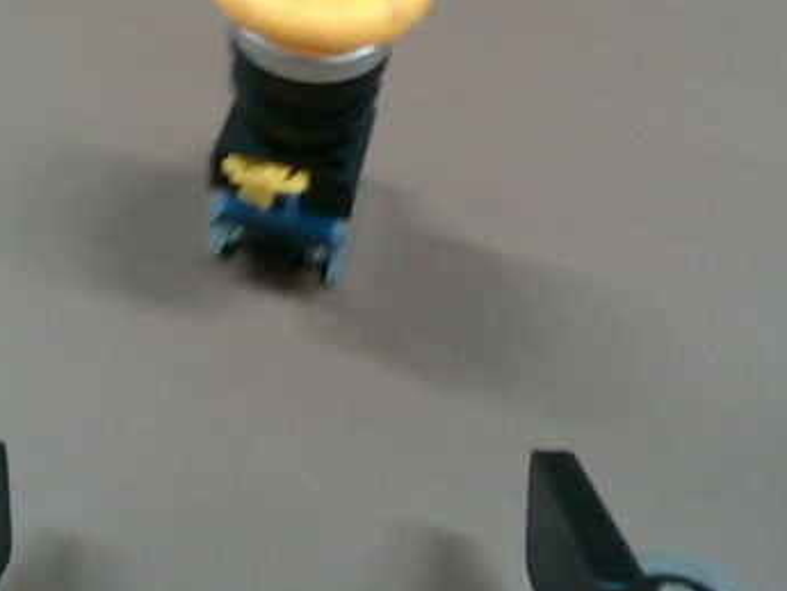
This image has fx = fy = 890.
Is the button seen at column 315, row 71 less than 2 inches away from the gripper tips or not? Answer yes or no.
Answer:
No
